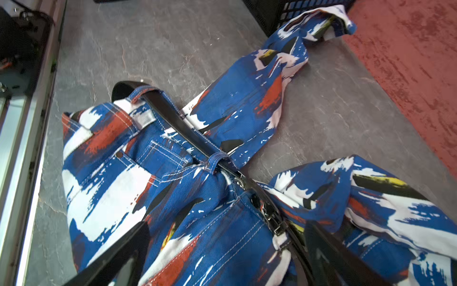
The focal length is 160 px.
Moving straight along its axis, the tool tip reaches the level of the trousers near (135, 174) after ten centimetres.
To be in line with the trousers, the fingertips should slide eleven centimetres to the left.
